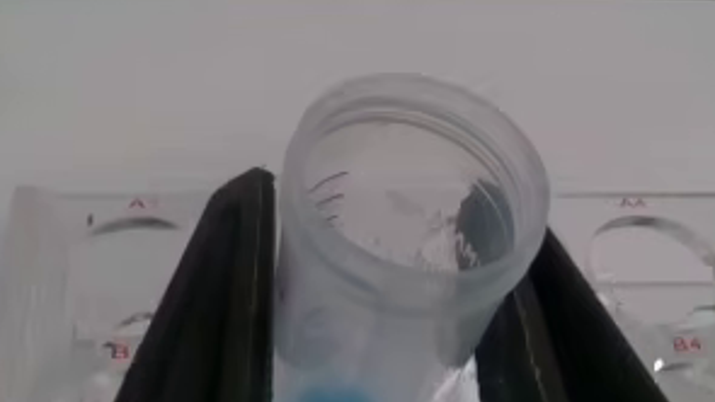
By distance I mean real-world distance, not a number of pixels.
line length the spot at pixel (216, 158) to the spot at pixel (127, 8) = 0.092 meters
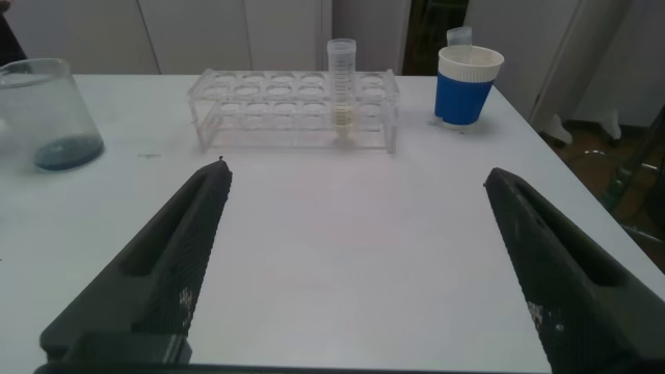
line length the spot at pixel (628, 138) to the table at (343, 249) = 2.127 meters
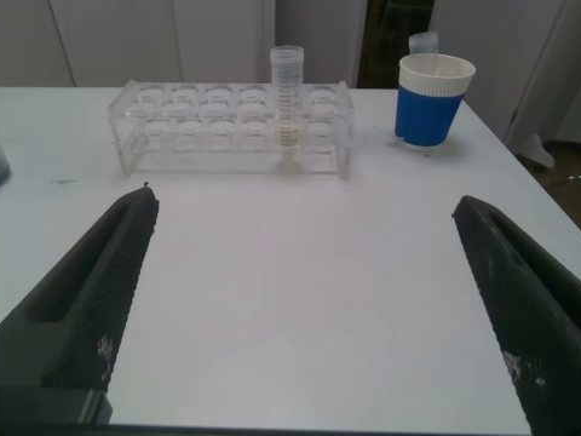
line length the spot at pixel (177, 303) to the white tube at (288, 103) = 0.213 meters
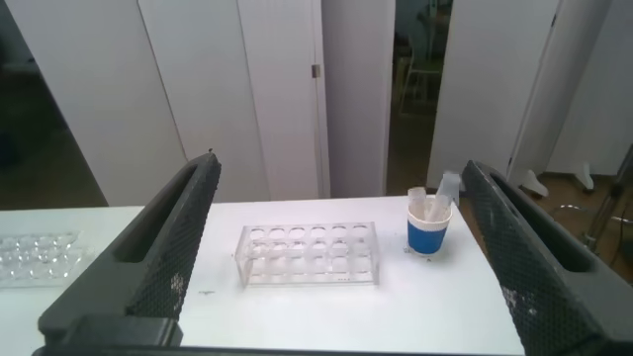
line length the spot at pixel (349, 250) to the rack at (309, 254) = 0.068 meters
